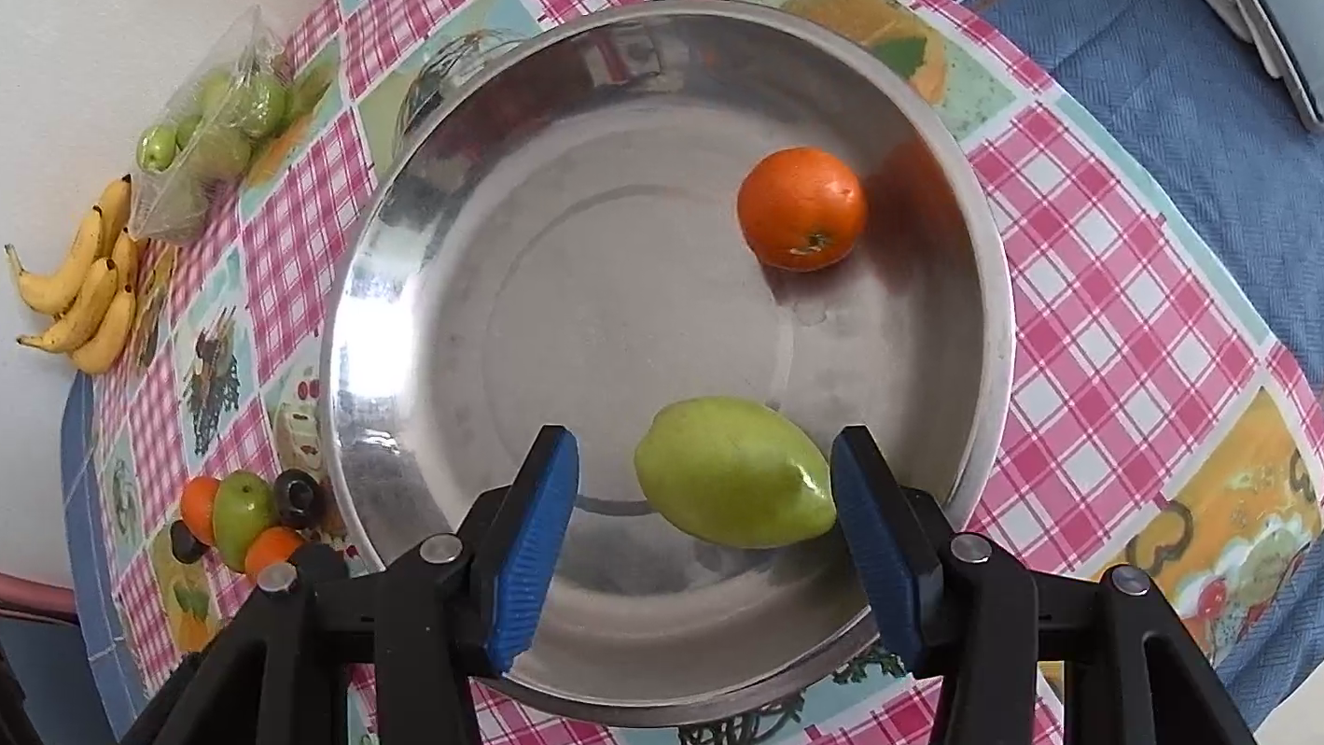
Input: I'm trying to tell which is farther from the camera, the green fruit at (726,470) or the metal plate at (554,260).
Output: the metal plate
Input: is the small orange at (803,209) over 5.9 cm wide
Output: no
